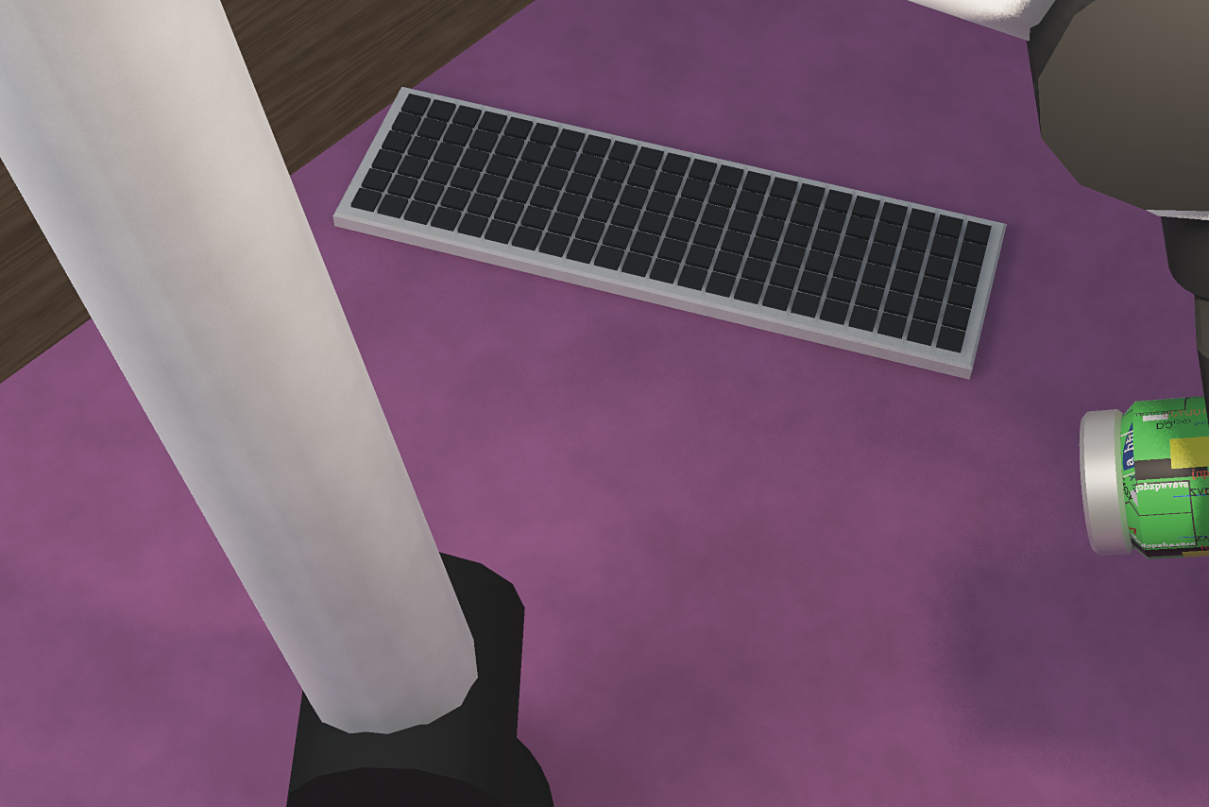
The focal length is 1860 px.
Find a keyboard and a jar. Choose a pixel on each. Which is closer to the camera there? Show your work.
Keyboard: at (679, 230), depth ≈ 124.0 cm
Jar: at (1147, 478), depth ≈ 68.2 cm
Compare the depths: 68.2 < 124.0
Closer: jar
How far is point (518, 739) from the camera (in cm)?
100.1
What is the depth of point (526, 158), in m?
1.278
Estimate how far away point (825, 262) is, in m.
1.224
